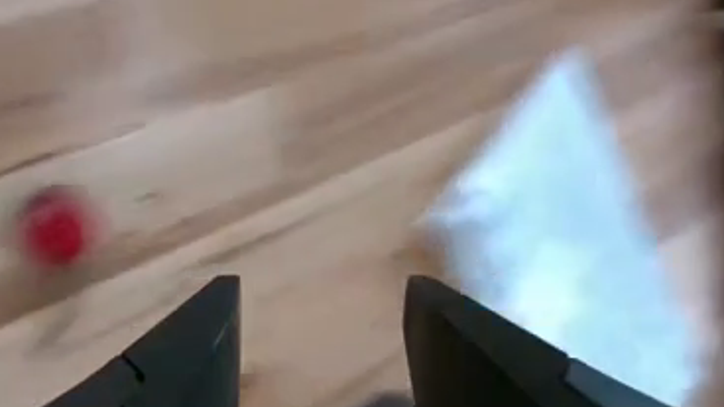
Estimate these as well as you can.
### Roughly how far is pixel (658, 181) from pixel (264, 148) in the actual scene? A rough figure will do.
Close to 29 centimetres.

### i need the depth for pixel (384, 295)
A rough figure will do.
29 centimetres.

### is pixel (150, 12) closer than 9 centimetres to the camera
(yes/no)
no

